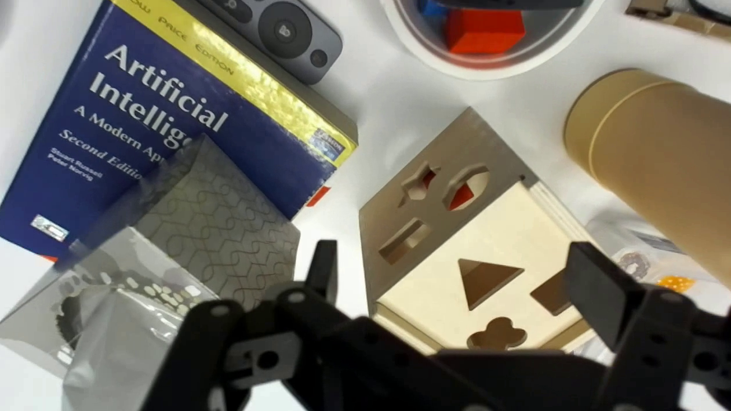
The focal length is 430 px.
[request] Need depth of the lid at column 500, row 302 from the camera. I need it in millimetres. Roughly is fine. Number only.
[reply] 295
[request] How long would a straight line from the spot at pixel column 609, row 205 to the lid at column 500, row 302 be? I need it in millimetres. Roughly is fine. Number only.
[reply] 199
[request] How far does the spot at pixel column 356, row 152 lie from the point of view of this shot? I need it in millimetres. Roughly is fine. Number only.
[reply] 371
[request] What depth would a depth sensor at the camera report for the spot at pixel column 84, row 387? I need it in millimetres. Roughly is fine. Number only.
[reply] 197
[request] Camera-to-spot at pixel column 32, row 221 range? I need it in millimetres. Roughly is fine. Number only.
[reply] 336
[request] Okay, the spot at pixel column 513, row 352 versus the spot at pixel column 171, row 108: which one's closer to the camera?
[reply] spot at pixel column 513, row 352
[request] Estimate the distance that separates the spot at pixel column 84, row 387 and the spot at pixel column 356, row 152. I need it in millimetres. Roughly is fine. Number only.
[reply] 249
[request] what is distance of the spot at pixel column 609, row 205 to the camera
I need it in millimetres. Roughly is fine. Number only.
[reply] 414
